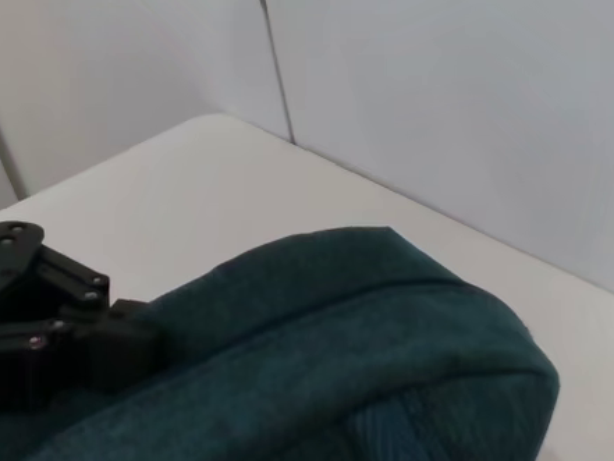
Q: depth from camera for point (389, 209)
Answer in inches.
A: 21.8 inches.
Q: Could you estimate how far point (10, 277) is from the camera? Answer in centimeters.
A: Approximately 22.6 centimeters.
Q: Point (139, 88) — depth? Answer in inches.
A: Roughly 31.1 inches from the viewpoint.
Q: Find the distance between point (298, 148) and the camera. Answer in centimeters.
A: Around 63.4 centimeters.
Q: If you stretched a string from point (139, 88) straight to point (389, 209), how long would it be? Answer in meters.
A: About 0.338 meters apart.
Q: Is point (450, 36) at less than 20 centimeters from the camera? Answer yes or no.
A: no
